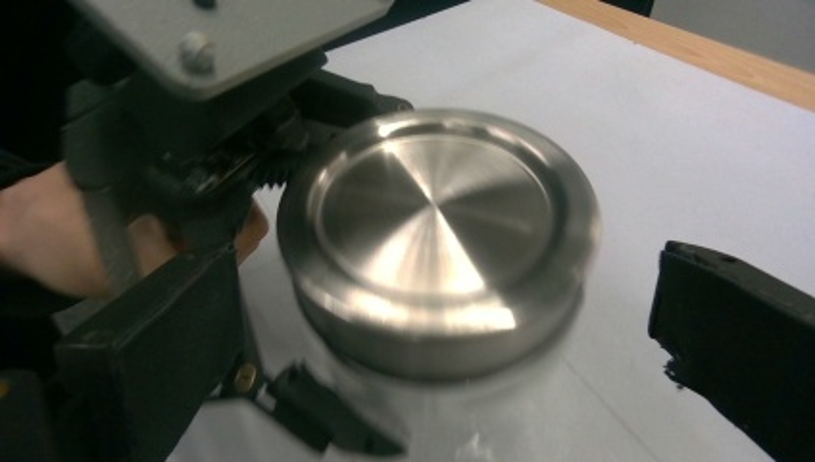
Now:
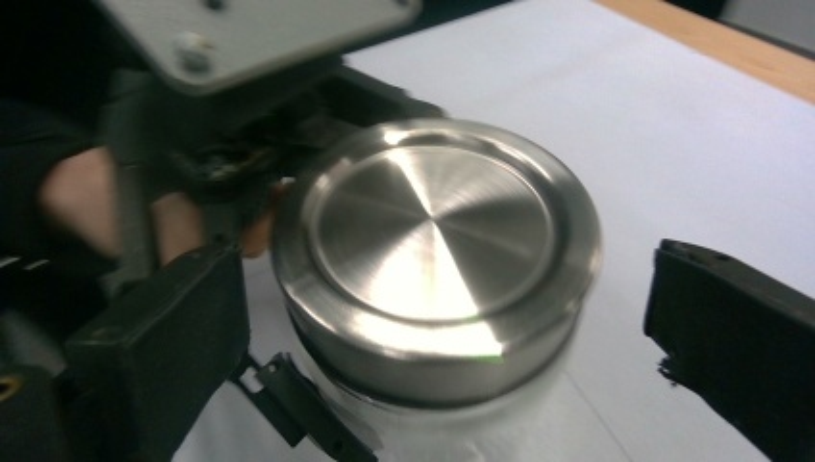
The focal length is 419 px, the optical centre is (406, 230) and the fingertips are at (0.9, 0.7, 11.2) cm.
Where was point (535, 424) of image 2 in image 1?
[544, 407]
